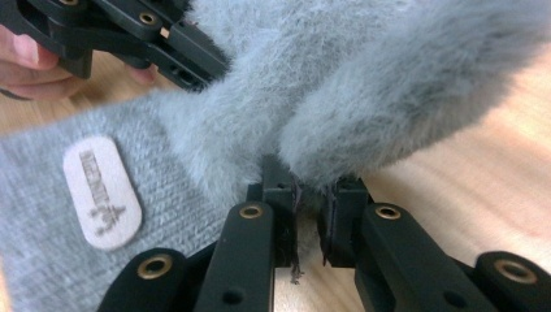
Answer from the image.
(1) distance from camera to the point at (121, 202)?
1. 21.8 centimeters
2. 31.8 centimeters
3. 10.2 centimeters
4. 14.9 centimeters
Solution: 4
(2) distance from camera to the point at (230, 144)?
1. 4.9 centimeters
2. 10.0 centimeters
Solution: 2
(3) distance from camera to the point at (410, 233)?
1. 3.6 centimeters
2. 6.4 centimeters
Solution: 2
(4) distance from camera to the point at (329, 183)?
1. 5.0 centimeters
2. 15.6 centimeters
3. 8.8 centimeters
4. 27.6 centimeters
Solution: 3
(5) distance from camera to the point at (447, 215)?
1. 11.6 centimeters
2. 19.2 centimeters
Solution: 1
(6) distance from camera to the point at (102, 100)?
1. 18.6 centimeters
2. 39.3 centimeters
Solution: 1
